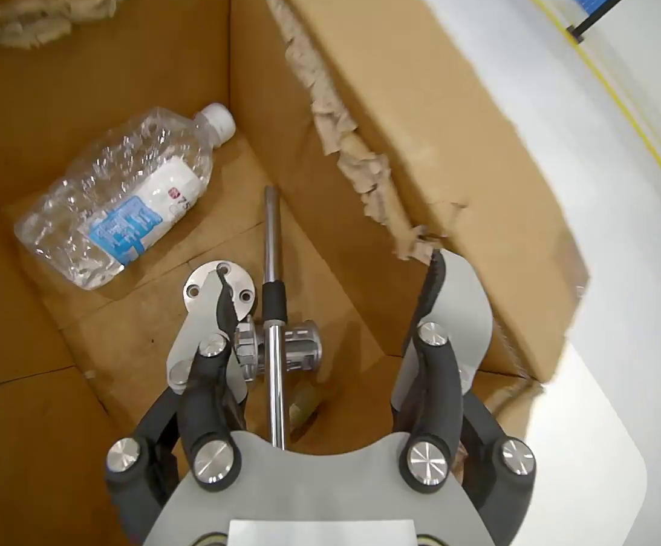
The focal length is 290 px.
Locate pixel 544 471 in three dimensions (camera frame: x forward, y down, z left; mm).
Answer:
(321, 233, -249)

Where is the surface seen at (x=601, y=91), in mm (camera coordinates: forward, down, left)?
(1690, -1190, -1783)

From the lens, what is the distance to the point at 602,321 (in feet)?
4.25

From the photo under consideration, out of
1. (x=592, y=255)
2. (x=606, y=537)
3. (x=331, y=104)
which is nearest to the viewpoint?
(x=331, y=104)

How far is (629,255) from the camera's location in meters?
1.44

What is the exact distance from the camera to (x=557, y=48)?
1.64 metres

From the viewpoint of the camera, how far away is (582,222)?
54.13 inches

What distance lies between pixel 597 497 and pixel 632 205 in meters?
1.98

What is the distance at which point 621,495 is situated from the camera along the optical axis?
1.145ft

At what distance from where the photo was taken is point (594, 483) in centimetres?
33.8

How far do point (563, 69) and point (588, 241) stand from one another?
3.745 feet

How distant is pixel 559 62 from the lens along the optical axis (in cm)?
161.1

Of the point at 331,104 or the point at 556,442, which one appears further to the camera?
the point at 556,442

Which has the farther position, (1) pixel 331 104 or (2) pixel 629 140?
(2) pixel 629 140

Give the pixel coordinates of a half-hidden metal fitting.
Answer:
[302,347]

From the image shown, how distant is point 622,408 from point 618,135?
163.3 centimetres

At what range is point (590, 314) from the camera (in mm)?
1279

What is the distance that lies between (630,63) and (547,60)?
0.71 m
